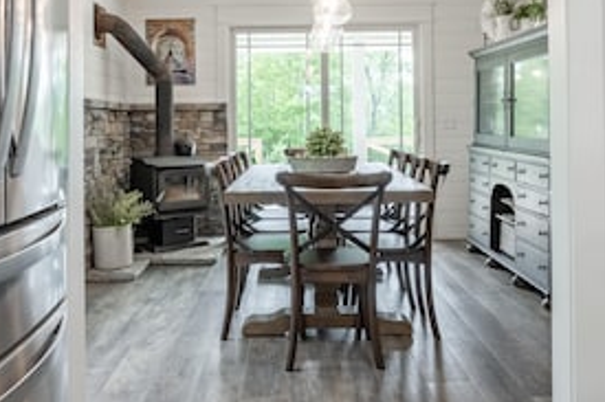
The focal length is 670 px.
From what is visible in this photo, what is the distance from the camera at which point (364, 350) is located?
11.4 feet

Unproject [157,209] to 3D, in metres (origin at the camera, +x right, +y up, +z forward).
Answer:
(-1.22, -0.05, 5.69)

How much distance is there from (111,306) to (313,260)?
1.62 meters

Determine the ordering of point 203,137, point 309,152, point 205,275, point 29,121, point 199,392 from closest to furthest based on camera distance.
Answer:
point 29,121 < point 199,392 < point 309,152 < point 205,275 < point 203,137

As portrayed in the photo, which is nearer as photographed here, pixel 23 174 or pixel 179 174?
pixel 23 174

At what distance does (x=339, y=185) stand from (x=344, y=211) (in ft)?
0.93

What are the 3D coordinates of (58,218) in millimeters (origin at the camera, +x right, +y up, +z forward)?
(-594, -35, 1654)

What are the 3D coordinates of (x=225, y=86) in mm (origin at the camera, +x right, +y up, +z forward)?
(-756, 1139, 6473)

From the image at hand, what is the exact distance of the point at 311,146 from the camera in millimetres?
3952

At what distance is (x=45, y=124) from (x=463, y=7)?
18.5 ft

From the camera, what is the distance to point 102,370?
321 centimetres

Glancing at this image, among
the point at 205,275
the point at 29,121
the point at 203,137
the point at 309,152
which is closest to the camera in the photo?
the point at 29,121

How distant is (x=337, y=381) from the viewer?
3.07 metres

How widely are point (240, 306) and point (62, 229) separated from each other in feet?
8.56

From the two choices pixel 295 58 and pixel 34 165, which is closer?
pixel 34 165

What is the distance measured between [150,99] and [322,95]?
5.56ft

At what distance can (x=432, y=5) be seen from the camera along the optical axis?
6415 millimetres

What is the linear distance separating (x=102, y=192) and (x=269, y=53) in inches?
88.5

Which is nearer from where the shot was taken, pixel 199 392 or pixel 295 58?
pixel 199 392

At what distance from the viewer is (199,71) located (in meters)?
6.48

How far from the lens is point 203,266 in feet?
17.6

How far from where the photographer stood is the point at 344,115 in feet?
21.7

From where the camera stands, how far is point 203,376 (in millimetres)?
3135
